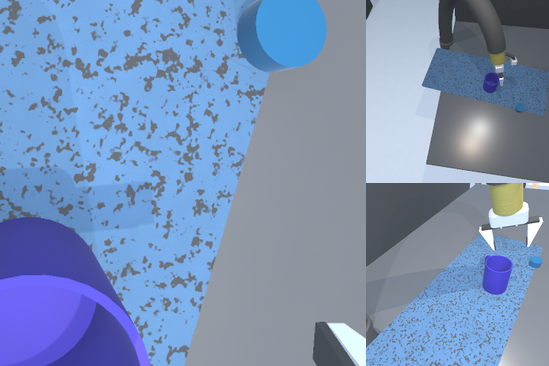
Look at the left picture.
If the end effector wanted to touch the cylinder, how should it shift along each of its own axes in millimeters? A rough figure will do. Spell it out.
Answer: right: seventy-six millimetres / up: seventy-five millimetres / forward: one hundred forty-four millimetres
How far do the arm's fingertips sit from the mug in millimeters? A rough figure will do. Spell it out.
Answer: one hundred twenty-nine millimetres
